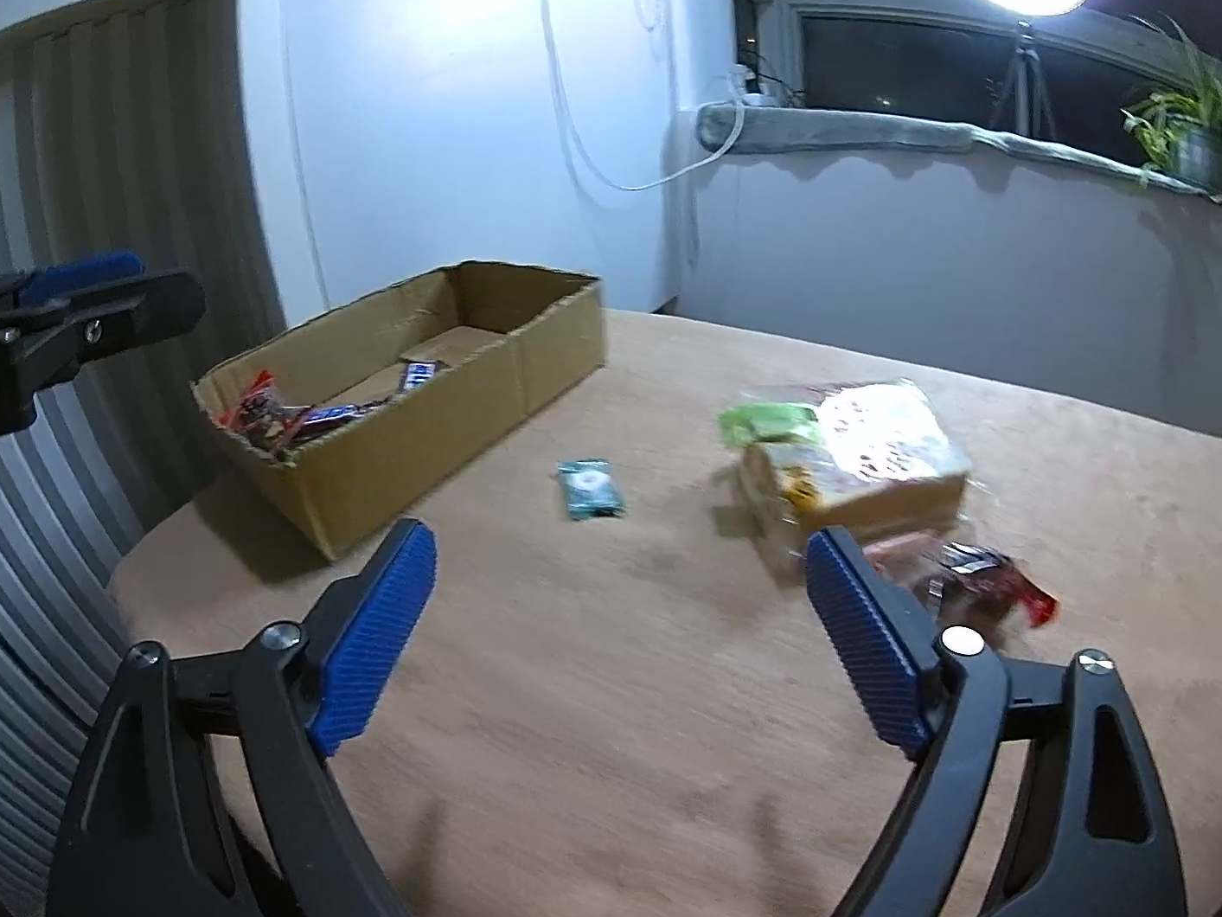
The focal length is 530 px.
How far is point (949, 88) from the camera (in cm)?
107.0
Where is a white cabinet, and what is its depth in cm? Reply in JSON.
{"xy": [441, 98], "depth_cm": 41.1}
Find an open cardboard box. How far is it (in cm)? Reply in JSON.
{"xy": [441, 435], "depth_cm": 26.7}
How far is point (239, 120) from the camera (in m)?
0.264
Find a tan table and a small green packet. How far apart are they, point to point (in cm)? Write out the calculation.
Tan table: pixel (613, 748), depth ≈ 14.4 cm
Small green packet: pixel (589, 489), depth ≈ 26.2 cm
Gap in the image plane ≈ 6.7 cm
Depth gap = 26.2 - 14.4 = 11.8 cm
Total distance = √(gap in the image plane² + depth gap²) = √(6.7² + 11.8²) = 13.6 cm
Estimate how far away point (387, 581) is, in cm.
8.5
